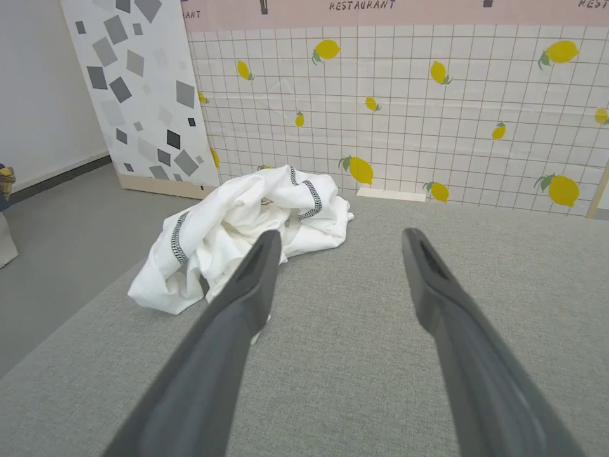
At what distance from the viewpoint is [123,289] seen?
38.1 cm

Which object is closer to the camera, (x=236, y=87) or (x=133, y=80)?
(x=236, y=87)

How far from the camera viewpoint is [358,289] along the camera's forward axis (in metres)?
0.32

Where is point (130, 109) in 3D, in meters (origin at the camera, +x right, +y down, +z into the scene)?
(-0.667, -0.459, 1.218)

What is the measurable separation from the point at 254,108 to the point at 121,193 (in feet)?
2.92

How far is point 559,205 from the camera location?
0.83 meters

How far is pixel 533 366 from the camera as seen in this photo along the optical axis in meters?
0.23

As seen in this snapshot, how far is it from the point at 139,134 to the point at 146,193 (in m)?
0.32

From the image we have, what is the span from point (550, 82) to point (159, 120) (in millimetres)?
1266

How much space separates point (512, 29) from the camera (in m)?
0.68

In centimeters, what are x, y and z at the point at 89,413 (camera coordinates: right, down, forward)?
(-16.9, 14.6, 25.3)

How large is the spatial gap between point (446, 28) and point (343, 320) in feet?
2.63

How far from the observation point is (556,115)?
728 mm

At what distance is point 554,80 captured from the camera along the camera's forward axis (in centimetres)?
69.4

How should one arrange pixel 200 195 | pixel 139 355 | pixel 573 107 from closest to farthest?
1. pixel 139 355
2. pixel 573 107
3. pixel 200 195

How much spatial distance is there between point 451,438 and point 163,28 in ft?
4.09

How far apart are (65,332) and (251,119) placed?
2.882 feet

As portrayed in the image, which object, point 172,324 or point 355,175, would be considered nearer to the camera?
point 172,324

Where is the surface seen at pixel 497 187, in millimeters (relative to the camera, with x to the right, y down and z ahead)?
(576, -122, 876)

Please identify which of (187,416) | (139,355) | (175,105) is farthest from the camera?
(175,105)

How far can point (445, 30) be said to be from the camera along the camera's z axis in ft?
2.40

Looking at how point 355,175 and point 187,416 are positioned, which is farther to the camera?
point 355,175

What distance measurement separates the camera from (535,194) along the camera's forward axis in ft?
2.77
